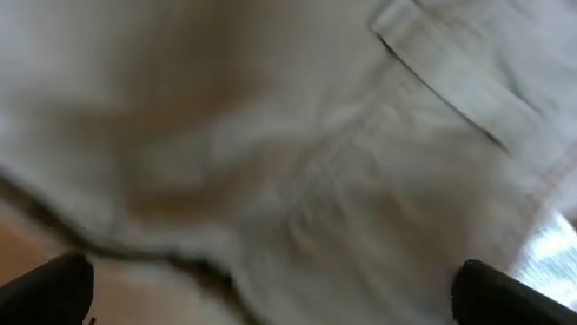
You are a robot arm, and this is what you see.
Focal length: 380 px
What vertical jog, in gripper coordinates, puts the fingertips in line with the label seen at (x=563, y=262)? You'd move 31 mm down.
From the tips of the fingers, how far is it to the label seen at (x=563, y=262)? Estimated at 119 mm.
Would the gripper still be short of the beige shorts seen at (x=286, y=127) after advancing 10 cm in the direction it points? Nope.
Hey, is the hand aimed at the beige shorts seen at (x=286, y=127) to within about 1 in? Yep.
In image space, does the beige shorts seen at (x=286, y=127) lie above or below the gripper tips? In the frame, the beige shorts seen at (x=286, y=127) is above the gripper tips.
